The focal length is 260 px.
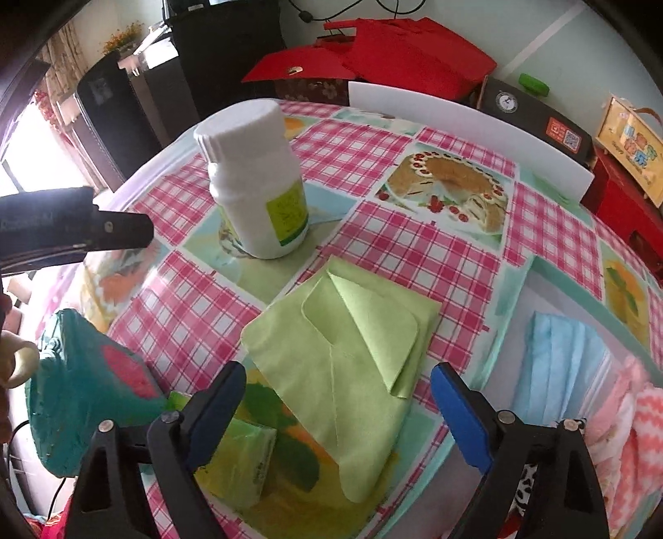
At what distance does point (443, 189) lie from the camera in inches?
7.93

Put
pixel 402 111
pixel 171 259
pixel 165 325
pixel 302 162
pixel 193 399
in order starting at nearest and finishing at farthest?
pixel 193 399, pixel 165 325, pixel 171 259, pixel 302 162, pixel 402 111

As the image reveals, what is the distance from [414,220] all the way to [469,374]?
0.119 meters

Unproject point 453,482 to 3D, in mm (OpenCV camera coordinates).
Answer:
(61, 99, 95)

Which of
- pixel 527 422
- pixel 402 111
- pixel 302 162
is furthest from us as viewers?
pixel 402 111

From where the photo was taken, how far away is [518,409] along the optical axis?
0.105 m

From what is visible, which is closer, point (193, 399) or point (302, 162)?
point (193, 399)

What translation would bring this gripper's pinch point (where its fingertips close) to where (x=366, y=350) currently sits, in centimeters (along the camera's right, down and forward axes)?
(1.5, -0.5, 0.4)

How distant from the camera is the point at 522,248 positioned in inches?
6.50

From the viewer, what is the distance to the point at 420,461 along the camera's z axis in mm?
106

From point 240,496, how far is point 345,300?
0.391 ft

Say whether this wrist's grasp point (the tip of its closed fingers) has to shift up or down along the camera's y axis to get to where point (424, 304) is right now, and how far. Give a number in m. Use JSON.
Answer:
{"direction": "up", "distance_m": 0.030}

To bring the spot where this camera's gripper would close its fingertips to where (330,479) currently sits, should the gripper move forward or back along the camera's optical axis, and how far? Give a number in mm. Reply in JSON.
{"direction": "back", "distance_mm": 23}

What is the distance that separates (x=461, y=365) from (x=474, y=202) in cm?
14.6

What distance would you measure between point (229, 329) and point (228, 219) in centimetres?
6.9

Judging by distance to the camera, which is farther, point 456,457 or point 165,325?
point 165,325

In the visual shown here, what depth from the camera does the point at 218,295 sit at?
0.166 m

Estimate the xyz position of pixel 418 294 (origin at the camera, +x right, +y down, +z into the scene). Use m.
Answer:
(0.047, 0.001, 0.141)

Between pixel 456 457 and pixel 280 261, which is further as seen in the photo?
pixel 280 261

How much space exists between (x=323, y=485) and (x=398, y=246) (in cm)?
15.9

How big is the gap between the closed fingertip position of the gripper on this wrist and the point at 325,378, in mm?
13

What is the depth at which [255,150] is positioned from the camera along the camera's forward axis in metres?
0.107

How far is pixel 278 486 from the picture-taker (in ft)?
0.344

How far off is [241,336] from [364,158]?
0.200m

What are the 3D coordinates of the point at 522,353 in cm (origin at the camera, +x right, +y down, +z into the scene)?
(11.6, 3.8, 12.4)

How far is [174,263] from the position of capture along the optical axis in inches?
7.30

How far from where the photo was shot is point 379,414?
4.74 inches
